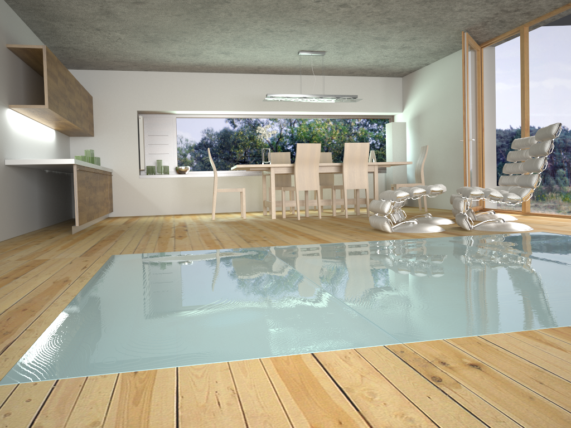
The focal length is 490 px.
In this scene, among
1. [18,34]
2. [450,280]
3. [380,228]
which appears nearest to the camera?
[450,280]

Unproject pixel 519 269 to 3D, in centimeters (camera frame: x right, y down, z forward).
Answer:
(125, 37, 263)

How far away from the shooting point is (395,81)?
939cm

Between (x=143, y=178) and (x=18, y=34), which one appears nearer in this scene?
(x=18, y=34)

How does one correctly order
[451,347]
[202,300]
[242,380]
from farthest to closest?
[202,300] > [451,347] > [242,380]

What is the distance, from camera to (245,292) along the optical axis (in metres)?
2.23

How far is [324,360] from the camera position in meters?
1.36

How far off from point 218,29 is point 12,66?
93.8 inches

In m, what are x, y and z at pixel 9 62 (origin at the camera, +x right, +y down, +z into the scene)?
(-2.91, -1.45, 5.21)

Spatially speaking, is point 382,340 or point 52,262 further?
point 52,262

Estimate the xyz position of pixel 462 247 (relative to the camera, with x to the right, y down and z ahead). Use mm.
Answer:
(1271, 345, 3549)

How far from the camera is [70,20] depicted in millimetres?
5746

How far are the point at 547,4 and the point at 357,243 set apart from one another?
3.90 metres

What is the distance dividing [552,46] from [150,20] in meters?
4.79

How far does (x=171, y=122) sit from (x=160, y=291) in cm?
695

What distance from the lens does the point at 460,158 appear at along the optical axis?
7.58 meters

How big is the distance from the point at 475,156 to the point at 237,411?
21.7 ft

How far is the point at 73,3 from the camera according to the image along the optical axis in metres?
5.23

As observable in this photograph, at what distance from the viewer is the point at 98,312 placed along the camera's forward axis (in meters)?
1.94

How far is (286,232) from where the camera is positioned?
492 cm

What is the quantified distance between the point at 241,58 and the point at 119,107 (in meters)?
2.28

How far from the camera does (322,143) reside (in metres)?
9.55

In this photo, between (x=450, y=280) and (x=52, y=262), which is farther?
(x=52, y=262)
